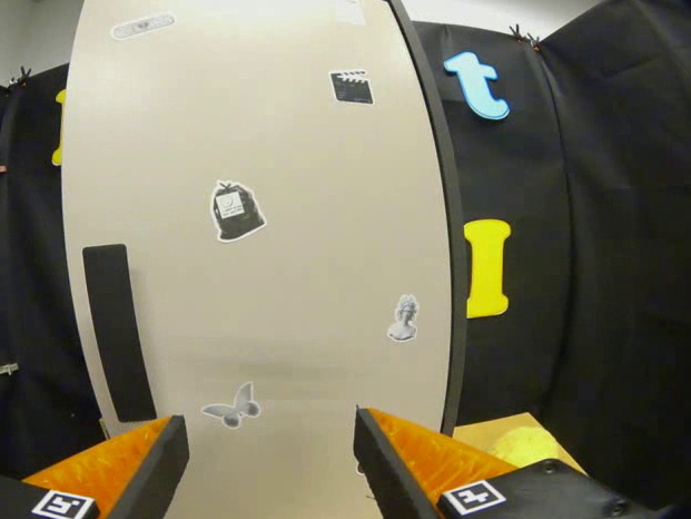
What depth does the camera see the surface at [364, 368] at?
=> I'd say 35.9 cm.
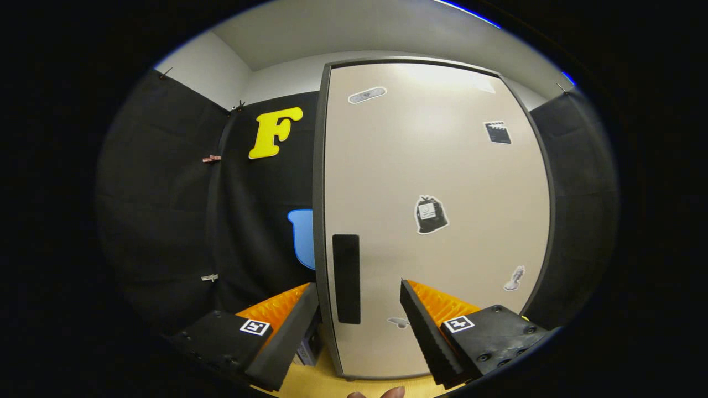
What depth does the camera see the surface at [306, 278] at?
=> I'd say 71.8 cm.
